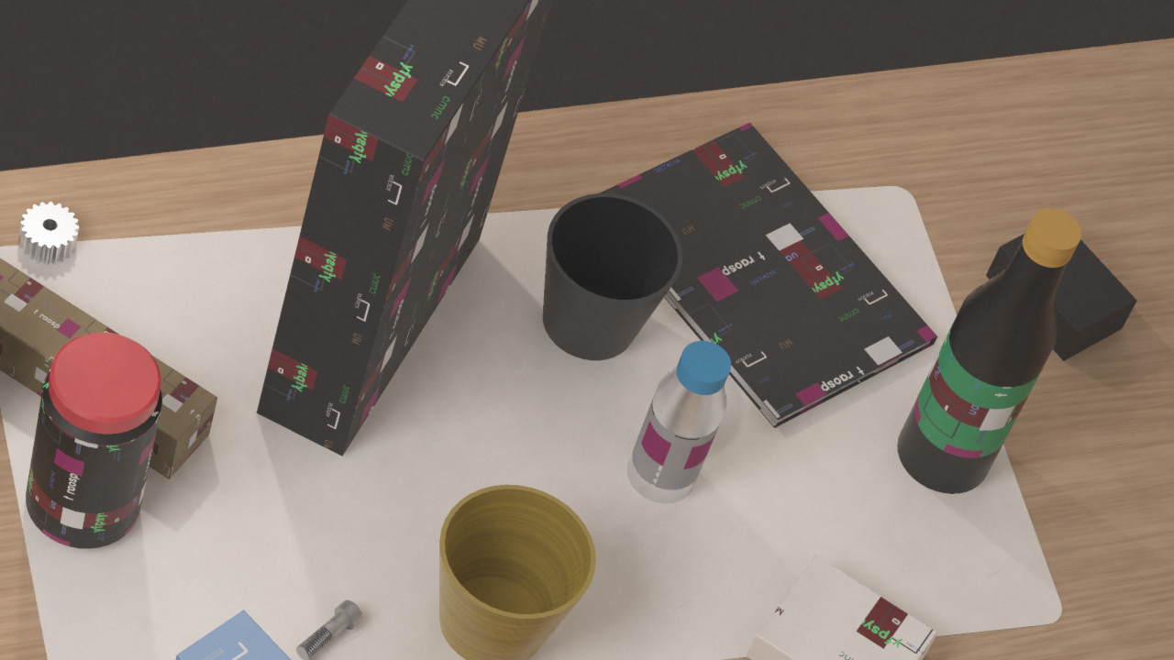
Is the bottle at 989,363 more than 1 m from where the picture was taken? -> yes
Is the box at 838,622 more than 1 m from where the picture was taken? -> yes
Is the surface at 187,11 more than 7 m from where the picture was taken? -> no
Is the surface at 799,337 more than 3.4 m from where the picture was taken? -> no
